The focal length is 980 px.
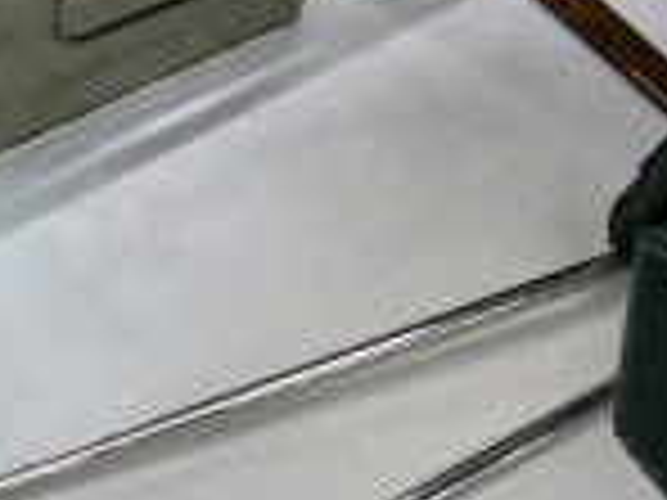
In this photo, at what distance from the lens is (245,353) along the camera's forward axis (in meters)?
0.240

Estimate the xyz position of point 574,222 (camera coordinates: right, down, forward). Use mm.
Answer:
(72, -8, 308)

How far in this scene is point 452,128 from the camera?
0.326 m

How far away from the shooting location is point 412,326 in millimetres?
259

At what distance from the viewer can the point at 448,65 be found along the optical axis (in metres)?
0.350

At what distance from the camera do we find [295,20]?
0.345 m

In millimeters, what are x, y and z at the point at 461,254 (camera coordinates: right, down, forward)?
(35, 1, 286)

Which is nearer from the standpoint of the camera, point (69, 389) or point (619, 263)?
point (69, 389)

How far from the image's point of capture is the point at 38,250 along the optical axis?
245 mm

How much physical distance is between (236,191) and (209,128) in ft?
0.089

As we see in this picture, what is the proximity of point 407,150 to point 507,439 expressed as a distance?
0.341ft

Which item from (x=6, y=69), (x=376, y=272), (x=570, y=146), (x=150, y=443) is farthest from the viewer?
(x=570, y=146)

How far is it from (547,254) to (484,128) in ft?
0.183

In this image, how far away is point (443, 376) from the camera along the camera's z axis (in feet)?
0.831

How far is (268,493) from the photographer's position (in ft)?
0.710

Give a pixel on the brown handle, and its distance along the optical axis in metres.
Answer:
[615, 42], 0.375 metres

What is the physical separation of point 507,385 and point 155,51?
0.138 meters
